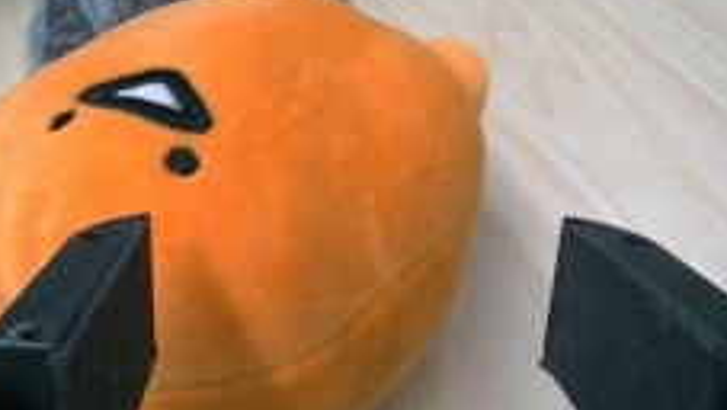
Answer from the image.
Estimate, in the real 3D scene, the distance from the toy at <248, 196> to the point at <443, 379>. [centimeters] Answer: 10 centimetres
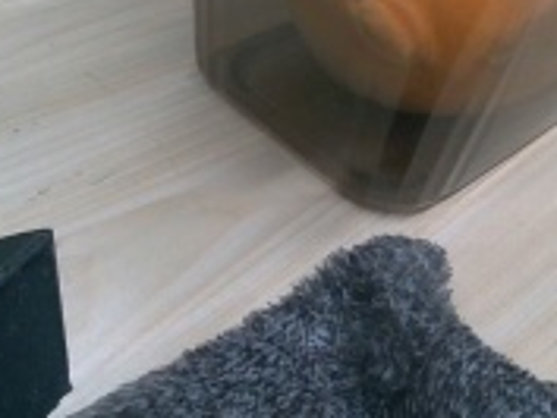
Estimate, in the real 3D scene, the distance from the point at <385, 26> to the point at <26, 83>. [centimeters] Answer: 15 centimetres
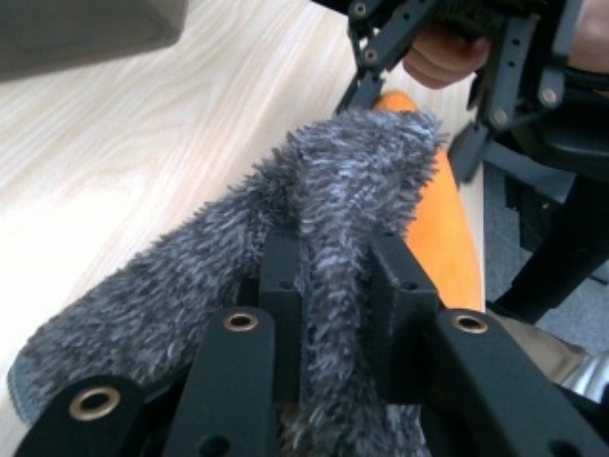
Estimate, in the real 3D scene, the distance from the grey fuzzy cloth at <219, 258> to the point at <490, 119>. [centimeters] Answer: 13 centimetres
